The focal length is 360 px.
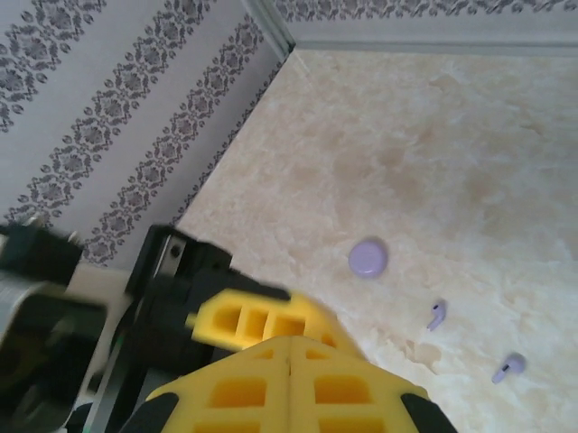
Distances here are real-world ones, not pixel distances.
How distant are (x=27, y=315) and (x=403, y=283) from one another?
0.411 meters

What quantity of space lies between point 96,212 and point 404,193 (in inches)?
21.73

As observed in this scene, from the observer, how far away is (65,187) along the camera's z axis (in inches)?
24.19

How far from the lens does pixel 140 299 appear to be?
0.504 feet

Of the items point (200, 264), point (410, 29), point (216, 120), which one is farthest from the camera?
point (216, 120)

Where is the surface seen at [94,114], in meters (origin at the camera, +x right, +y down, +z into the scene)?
(-0.337, -0.184, 0.610)

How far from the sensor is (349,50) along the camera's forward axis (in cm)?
68.7

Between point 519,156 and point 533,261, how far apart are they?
136mm

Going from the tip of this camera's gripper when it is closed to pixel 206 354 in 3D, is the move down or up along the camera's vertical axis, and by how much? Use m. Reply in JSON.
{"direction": "down", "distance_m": 0.019}

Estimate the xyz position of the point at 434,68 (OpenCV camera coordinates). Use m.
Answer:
(0.231, -0.242, 0.560)

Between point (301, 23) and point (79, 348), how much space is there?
31.30 inches

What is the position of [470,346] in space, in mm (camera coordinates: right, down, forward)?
(193, 135, 374)

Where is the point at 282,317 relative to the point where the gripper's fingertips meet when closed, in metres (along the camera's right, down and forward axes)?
(-0.003, 0.000, 0.037)

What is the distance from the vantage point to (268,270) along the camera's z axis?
0.553 meters

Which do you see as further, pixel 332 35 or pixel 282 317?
pixel 332 35

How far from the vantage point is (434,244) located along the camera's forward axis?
44.0 centimetres

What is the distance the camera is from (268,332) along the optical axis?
12.9 centimetres

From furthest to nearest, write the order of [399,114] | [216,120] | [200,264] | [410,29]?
[216,120]
[410,29]
[399,114]
[200,264]

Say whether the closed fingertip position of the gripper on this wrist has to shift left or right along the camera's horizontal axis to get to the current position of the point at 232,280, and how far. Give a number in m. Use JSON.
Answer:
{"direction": "left", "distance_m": 0.022}

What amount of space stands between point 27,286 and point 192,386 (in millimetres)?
57

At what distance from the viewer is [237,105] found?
810 mm

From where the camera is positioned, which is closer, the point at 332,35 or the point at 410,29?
the point at 410,29

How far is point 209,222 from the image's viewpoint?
2.204 feet

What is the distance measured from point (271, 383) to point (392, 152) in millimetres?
507

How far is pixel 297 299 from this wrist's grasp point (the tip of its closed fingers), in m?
0.039

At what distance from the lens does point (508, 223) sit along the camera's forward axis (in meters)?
0.408

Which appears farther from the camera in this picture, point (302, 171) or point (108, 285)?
point (302, 171)
